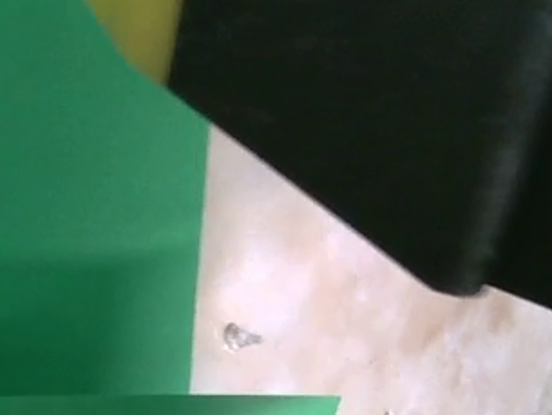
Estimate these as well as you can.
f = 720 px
Which is nearer in depth, the surface at 82,372 or the surface at 261,296? The surface at 82,372.
Which is nearer in depth, the surface at 176,336 or the surface at 26,339? The surface at 26,339.
Which is nearer in depth, the surface at 357,376 or the surface at 429,318? The surface at 357,376.
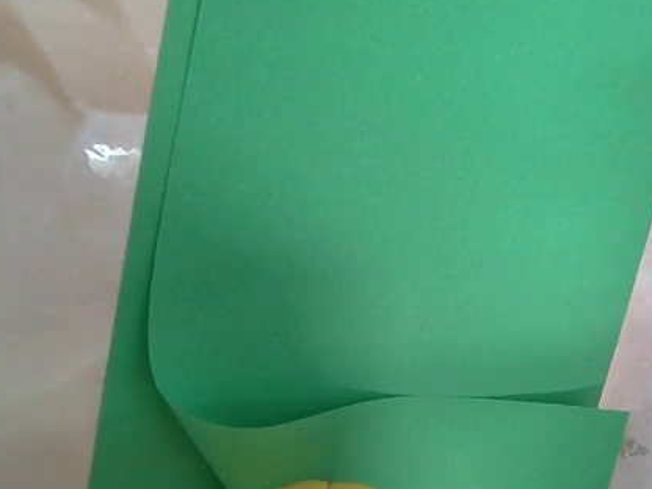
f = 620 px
Which is nearer in depth, the surface at 632,417 or the surface at 220,392? The surface at 220,392.
Which is nearer in depth, the surface at 607,24 or the surface at 93,196? The surface at 93,196.
Which is nearer in depth, the surface at 398,337 or the surface at 568,455? The surface at 398,337.
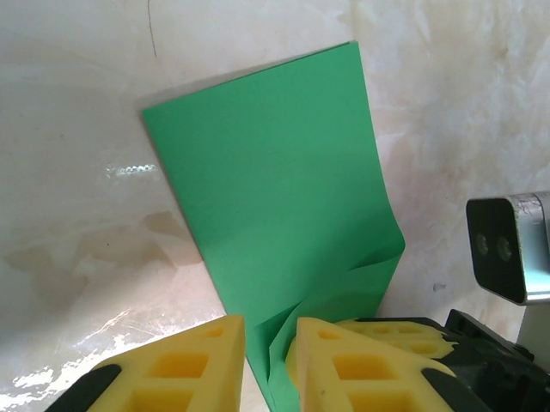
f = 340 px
Which is nearer in depth, the surface at 447,299 or the surface at 223,169? The surface at 223,169.
Which is nearer in depth, the surface at 263,399 or the surface at 396,228? The surface at 263,399.
Which is nearer in depth, the surface at 168,83 or the surface at 410,61? The surface at 168,83.
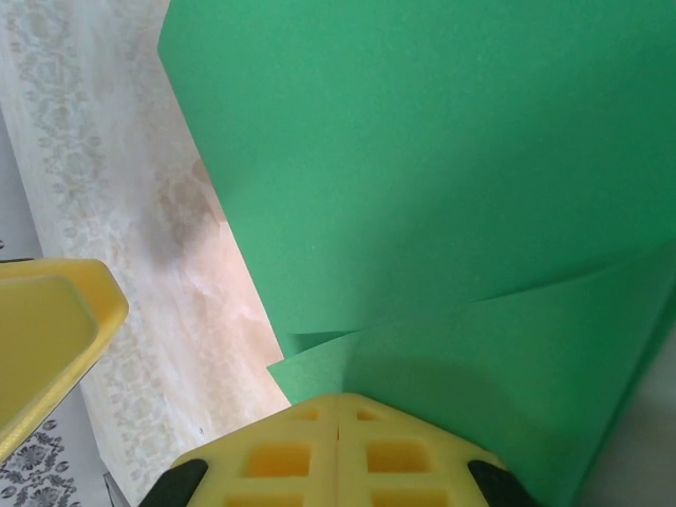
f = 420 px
Which is nearer in depth, the surface at 191,42 or the surface at 49,296? The surface at 49,296.
Which is nearer in depth, the surface at 259,351 or the surface at 424,355? The surface at 424,355.
Which is nearer in depth, the surface at 409,60 or the surface at 240,329? The surface at 409,60.
